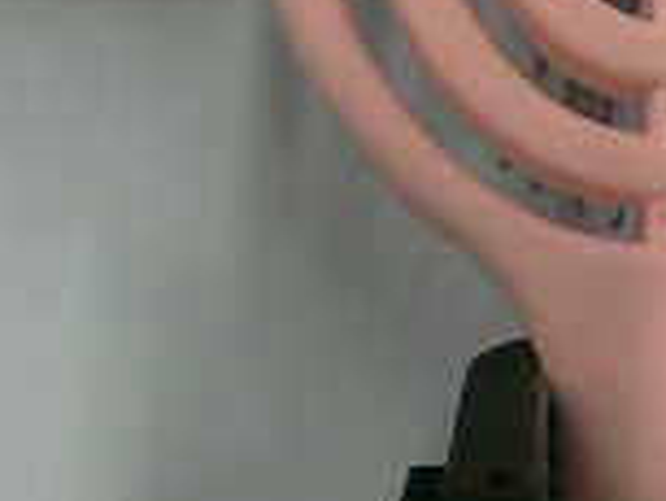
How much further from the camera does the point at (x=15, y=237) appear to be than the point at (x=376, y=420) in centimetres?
2.5 centimeters.
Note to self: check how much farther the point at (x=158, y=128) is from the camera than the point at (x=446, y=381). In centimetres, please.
2.1 centimeters.
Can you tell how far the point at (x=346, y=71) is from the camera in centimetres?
7.8 centimeters.
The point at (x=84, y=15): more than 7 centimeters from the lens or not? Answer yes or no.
Yes.
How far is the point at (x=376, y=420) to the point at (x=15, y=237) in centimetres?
6.0 centimeters.
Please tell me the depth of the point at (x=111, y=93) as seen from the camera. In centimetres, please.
14.6 centimeters.
